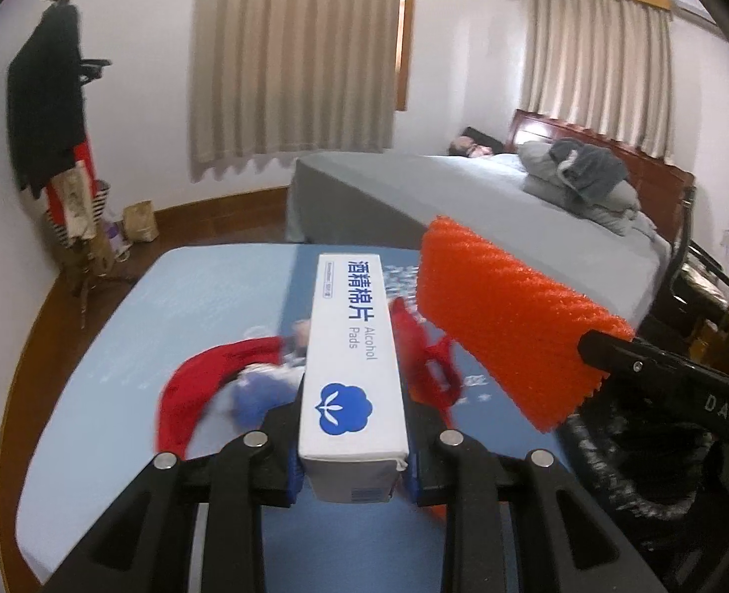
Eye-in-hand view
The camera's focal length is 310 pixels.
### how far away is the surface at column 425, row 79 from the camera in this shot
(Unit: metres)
2.183 metres

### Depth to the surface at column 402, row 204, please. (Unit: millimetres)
1006 millimetres

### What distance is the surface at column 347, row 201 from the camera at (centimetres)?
124.7 centimetres

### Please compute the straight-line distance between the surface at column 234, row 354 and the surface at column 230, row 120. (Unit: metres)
1.916 metres

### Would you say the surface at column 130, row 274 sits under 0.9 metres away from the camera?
Nope

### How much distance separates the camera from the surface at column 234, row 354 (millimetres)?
256 millimetres

